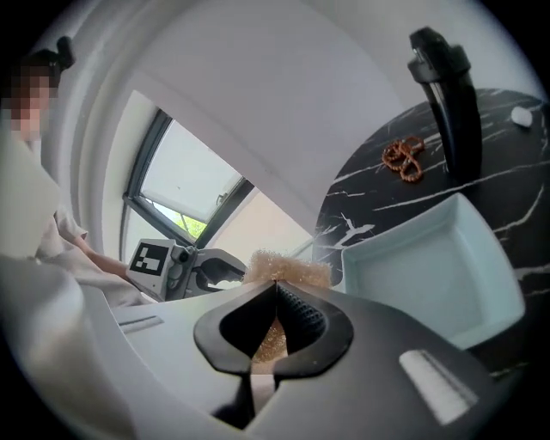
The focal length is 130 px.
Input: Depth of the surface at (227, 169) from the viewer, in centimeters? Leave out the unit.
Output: 107.1
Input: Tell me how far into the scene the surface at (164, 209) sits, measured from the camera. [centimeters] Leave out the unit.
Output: 106.5
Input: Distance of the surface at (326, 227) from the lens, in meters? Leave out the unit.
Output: 0.312
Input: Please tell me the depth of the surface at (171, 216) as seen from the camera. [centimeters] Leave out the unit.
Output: 109.3
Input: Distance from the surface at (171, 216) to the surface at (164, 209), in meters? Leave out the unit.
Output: 0.109
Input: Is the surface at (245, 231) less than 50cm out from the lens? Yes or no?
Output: No
